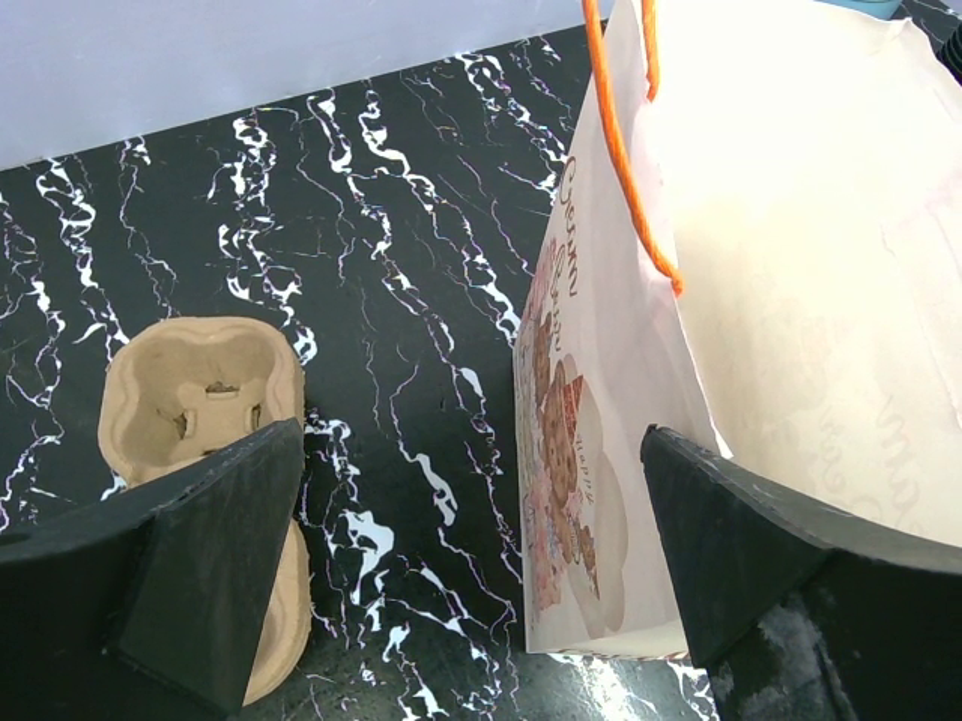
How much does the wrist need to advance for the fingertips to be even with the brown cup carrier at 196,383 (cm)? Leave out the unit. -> 15.2
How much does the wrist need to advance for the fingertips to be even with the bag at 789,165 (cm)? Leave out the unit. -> 14.7
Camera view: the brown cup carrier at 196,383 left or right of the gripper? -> left
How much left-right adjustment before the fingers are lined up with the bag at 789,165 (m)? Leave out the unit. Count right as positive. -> 0.133
